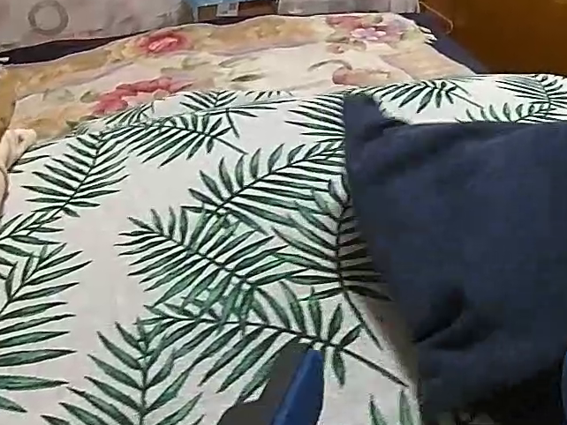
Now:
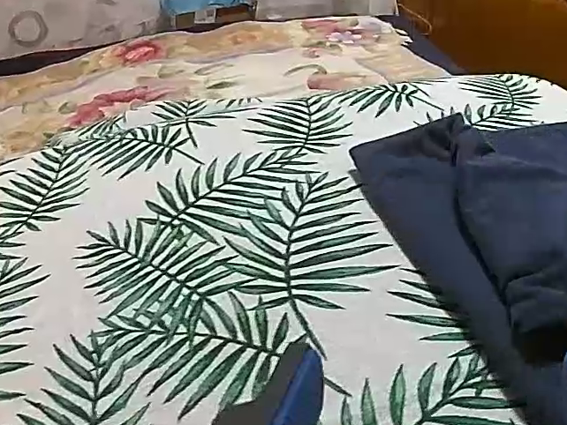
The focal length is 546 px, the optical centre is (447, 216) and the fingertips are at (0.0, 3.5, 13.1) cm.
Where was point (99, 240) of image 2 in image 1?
[142, 227]
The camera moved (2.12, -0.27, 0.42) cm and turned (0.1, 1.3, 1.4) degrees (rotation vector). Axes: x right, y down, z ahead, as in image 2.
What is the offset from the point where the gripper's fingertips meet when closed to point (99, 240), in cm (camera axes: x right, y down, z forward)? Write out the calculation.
Match in image 1: (142, 227)
Lens distortion: too large to triangulate
Depth by eye ~ 27.0 cm
Right of the camera ~ -20.2 cm
Down from the camera ~ 1.4 cm
From the fingertips = (right, down, depth) - fingertips = (-20.2, 1.4, 27.0) - (0.0, 3.5, 13.1) = (-20.2, -2.1, 13.9) cm
Is that point where the fingertips would close? no
